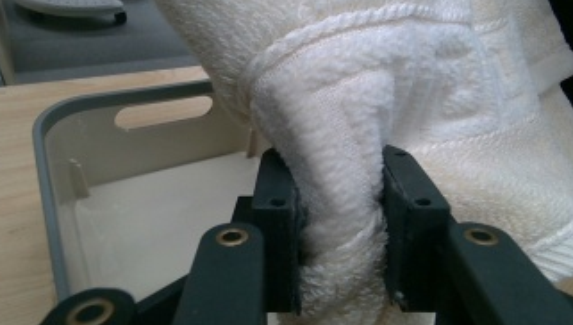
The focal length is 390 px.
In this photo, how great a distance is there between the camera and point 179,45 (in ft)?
5.669

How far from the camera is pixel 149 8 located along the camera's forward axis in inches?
77.00

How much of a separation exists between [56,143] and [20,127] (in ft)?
0.450

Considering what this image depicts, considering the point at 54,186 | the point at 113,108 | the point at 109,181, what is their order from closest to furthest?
the point at 54,186
the point at 113,108
the point at 109,181

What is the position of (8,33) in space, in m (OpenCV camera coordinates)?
(-1.066, -0.496, 1.485)

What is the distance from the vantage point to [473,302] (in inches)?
2.34

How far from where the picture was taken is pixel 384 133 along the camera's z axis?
0.097m

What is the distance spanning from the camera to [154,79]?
48.4cm

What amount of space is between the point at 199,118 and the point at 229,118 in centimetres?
3.0

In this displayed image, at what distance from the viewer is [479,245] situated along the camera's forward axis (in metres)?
0.067

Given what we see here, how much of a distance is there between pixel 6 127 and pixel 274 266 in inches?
16.11

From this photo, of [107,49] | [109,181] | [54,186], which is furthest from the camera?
[107,49]

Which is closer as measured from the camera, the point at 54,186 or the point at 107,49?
the point at 54,186

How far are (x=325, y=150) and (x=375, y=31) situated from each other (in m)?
0.032

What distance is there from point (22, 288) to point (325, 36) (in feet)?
0.949

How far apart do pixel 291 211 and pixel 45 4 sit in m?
1.945

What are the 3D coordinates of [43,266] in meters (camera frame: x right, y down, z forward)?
(-0.176, 0.076, 0.284)

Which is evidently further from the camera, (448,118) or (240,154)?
(240,154)

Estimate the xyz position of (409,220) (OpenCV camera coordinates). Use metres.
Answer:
(0.024, 0.011, 0.076)

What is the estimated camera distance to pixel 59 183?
282mm

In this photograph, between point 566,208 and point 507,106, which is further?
point 507,106

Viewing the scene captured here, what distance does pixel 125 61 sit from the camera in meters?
1.566

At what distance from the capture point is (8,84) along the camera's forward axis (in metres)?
1.287
